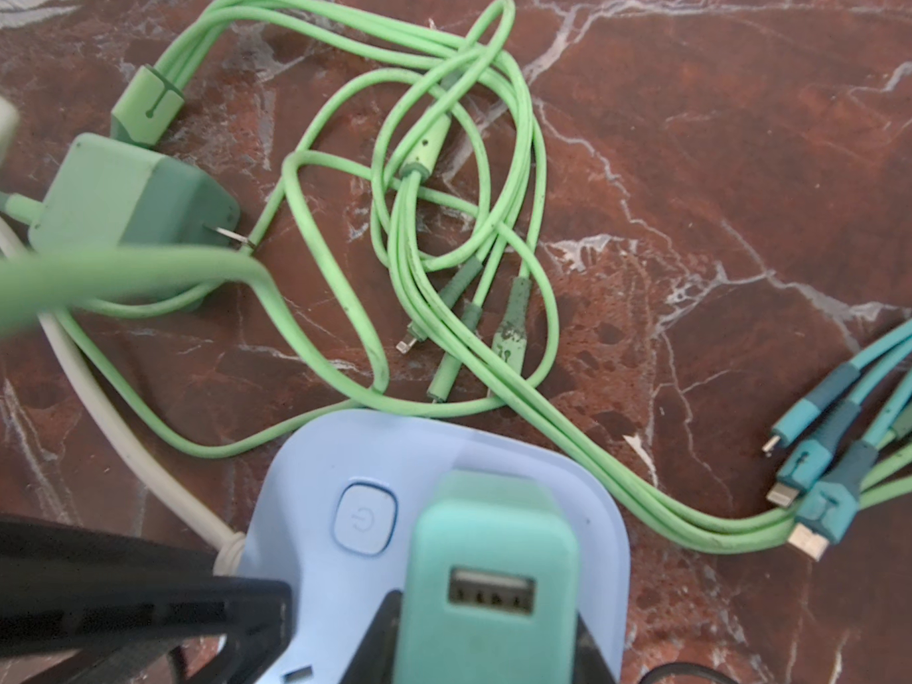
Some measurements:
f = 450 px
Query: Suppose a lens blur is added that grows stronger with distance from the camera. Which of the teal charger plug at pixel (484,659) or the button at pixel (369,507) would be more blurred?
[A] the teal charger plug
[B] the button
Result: B
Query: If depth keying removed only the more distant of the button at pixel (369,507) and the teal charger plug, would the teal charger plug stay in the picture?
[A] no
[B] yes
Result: B
